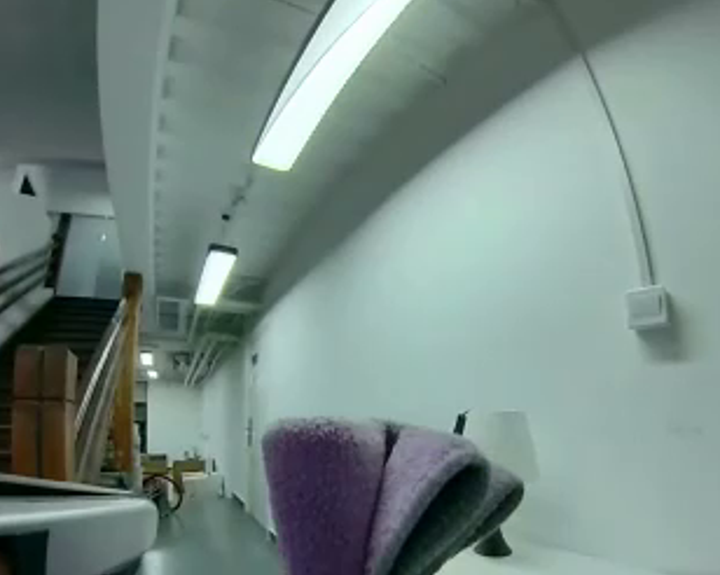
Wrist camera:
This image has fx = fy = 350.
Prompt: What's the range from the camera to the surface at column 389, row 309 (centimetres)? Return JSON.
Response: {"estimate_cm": 165.4}

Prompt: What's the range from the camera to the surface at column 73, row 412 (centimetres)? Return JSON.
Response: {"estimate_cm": 87.3}

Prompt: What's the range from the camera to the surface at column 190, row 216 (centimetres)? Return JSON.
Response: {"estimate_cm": 265.9}

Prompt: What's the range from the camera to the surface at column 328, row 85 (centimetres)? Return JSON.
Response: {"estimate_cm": 134.8}

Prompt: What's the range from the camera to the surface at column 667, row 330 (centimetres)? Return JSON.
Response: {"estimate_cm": 65.8}

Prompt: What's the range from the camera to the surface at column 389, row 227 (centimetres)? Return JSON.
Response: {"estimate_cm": 181.9}

